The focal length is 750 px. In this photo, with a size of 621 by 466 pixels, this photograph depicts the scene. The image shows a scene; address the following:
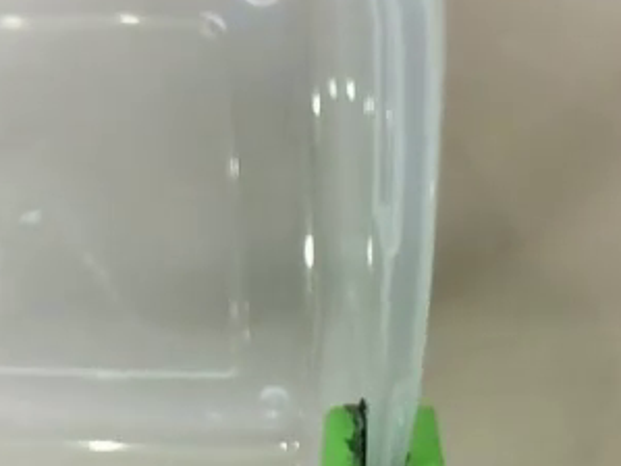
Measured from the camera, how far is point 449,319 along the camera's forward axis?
0.228 m

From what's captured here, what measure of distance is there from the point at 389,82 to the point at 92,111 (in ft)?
0.266

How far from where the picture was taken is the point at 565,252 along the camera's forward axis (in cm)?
21.6

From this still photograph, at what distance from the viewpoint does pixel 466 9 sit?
19.2cm

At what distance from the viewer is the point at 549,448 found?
0.802 feet

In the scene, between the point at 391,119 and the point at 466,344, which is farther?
the point at 466,344

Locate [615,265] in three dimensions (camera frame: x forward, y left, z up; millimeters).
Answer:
(216, -92, -9)

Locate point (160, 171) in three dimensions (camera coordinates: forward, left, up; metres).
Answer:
(0.207, 0.041, 0.017)

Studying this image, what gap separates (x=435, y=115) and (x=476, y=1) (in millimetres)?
33

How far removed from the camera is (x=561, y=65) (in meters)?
0.195

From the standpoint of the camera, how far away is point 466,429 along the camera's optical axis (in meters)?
0.244

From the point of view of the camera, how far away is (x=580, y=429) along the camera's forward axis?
0.788ft

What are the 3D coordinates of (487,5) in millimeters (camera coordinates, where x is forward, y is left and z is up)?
(191, -46, 61)

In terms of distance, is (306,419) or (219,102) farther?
(306,419)

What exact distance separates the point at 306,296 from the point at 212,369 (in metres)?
0.040

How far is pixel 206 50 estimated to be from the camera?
19.2cm

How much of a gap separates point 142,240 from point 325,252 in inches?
2.09

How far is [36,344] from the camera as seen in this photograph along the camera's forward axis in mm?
233

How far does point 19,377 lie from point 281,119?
126mm

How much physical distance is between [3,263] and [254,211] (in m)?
0.083

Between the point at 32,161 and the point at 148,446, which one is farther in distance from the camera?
the point at 148,446
